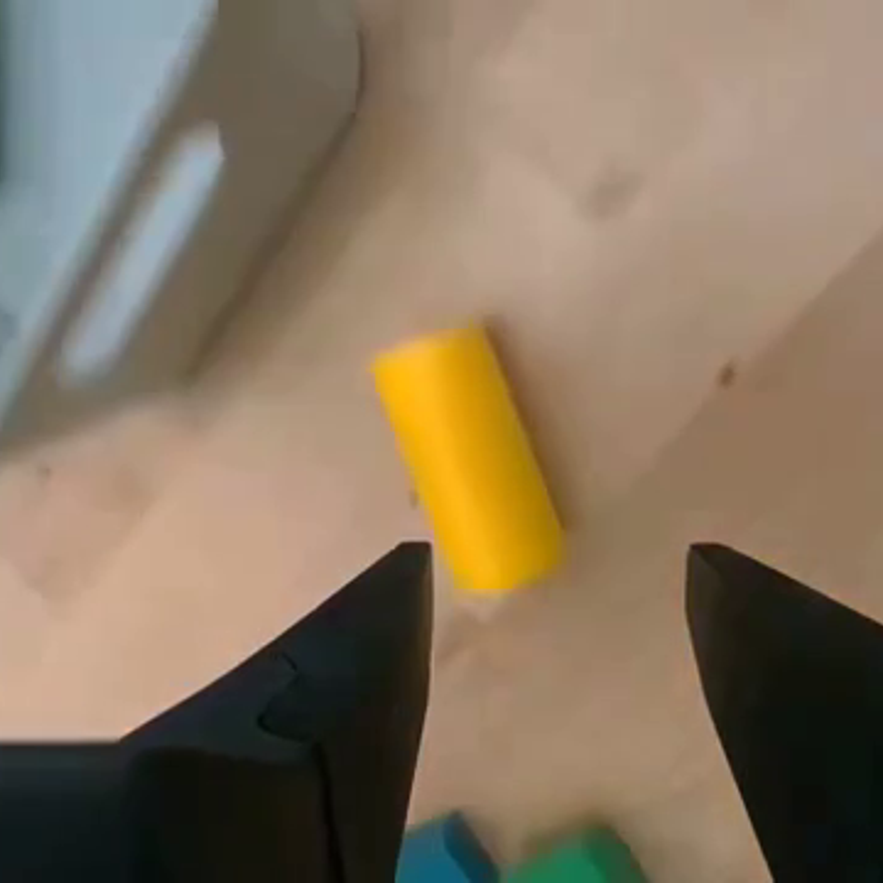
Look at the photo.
### how far is the yellow cylinder at column 467, row 459 away from the gripper tips
A. 3.7cm
B. 14.2cm
C. 7.3cm
D. 27.9cm
C

